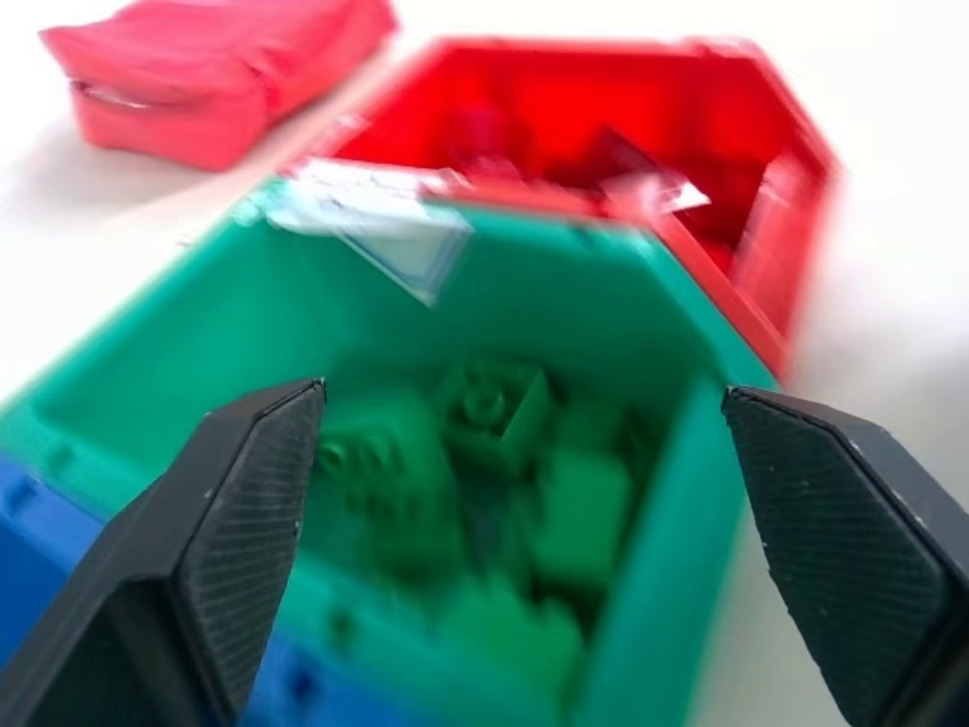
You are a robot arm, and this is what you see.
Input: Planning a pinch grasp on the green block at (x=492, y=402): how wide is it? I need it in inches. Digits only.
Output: 1.4
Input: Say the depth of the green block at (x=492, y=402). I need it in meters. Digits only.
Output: 0.189
